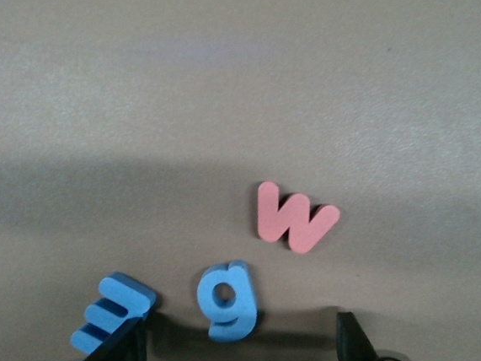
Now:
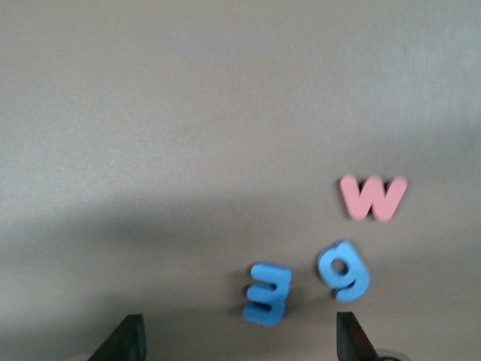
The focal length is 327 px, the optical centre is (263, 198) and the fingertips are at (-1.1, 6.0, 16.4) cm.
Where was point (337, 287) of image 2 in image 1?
[213, 320]
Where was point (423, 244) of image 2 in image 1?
[335, 296]
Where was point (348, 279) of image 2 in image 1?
[229, 314]
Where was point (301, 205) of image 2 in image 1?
[201, 201]
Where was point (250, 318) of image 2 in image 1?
[76, 344]
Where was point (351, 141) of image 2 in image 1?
[290, 141]
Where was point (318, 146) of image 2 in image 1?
[249, 131]
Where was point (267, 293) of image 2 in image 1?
[111, 317]
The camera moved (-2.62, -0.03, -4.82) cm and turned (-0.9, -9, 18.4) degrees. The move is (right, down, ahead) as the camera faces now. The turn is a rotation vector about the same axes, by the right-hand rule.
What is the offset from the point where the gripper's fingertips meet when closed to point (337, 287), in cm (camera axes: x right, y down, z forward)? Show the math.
In image 1: (213, 320)
Lens distortion: small
With the camera's turn undone = (213, 320) rotated by (0.9, 9, -18.4) degrees = (304, 315)
Parallax in x = 304 - 337 = -33 px
Pixels from centre = 304 - 263 = 41 px
Depth = (focal length * move right - pixels from centre * move ahead) / parallax = (327 * (-2.62) - 41 * (-4.82)) / (-33) = (-856.74 - (-197.62)) / (-33) = -659.12 / (-33) = 20.0 cm
Right of the camera = (x - centre x) * depth / focal length = (337 - 263) * 20.0 / 327 = 4.5 cm
Down from the camera = (y - centre y) * depth / focal length = (287 - 198) * 20.0 / 327 = 5.4 cm
Offset = (right, down, depth) - fingertips = (4.5, 5.4, 20.0) - (-1.1, 6.0, 16.4) = (5.6, -0.6, 3.6) cm
If I closed now, would that point be between the fingertips? no
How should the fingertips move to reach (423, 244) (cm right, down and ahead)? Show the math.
In image 1: (335, 296)
Lens distortion: small
With the camera's turn undone = (335, 296) rotated by (0.9, 9, -18.4) degrees = (419, 258)
Parallax in y = 258 - 244 = 14 px
Pixels from centre = 258 - 198 = 60 px
Depth = (focal length * move down - pixels from centre * move ahead) / parallax = (327 * (-0.03) - 60 * (-4.82)) / 14 = (-9.81 - (-289.2)) / 14 = 279.39 / 14 = 20.0 cm
Right of the camera = (x - centre x) * depth / focal length = (423 - 263) * 20.0 / 327 = 9.8 cm
Down from the camera = (y - centre y) * depth / focal length = (244 - 198) * 20.0 / 327 = 2.8 cm
Offset = (right, down, depth) - fingertips = (9.8, 2.8, 20.0) - (-1.1, 6.0, 16.4) = (10.9, -3.2, 3.6) cm
If I closed now, would that point be between the fingertips? no
